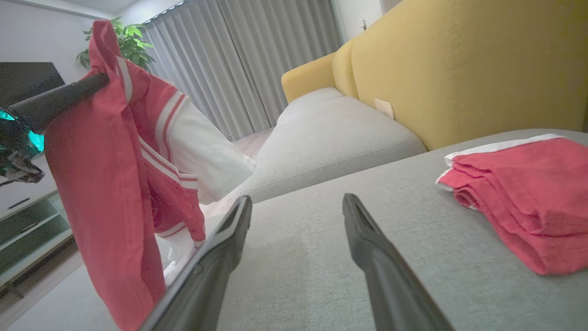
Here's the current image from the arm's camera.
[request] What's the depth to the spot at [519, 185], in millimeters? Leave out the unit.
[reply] 197
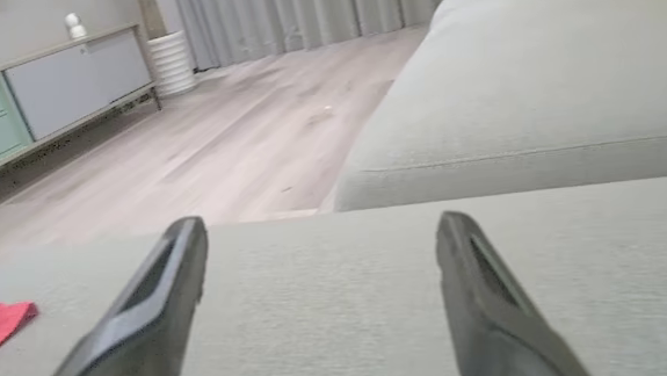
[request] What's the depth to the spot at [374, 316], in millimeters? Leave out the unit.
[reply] 329
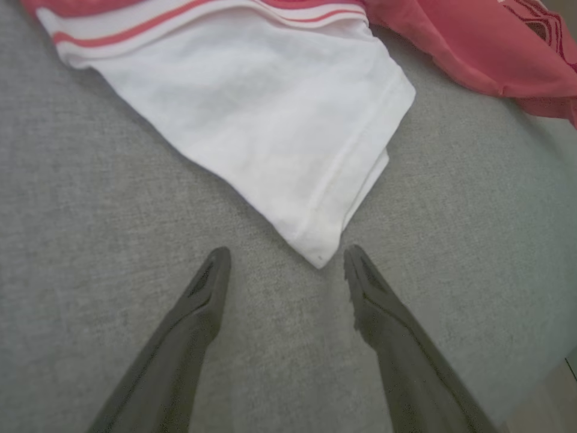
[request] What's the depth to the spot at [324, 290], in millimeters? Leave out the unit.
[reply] 113
